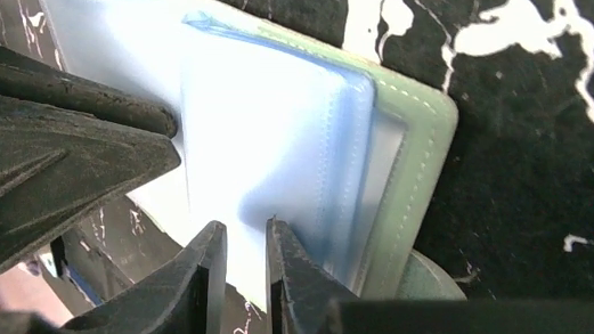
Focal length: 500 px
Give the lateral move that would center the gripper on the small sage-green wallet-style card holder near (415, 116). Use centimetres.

Best guess: 4.0 cm to the right.

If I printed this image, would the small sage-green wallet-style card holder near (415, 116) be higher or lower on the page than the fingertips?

In the image, the small sage-green wallet-style card holder near (415, 116) appears higher than the fingertips.

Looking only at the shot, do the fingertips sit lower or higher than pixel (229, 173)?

In the shot, the fingertips appear lower than pixel (229, 173).

